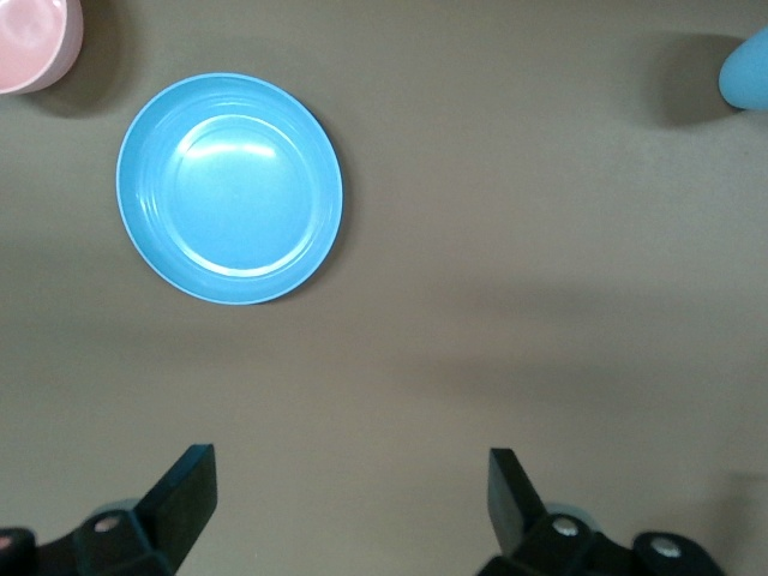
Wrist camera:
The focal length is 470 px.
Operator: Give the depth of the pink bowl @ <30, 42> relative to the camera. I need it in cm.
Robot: 39.2 cm.
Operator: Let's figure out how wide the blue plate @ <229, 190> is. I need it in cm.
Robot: 20.2 cm.
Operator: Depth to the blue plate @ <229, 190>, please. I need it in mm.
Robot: 423 mm.
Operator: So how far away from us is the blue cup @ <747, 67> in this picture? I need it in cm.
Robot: 36.7 cm.
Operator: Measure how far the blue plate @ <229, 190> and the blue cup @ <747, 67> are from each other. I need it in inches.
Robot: 17.4 in.
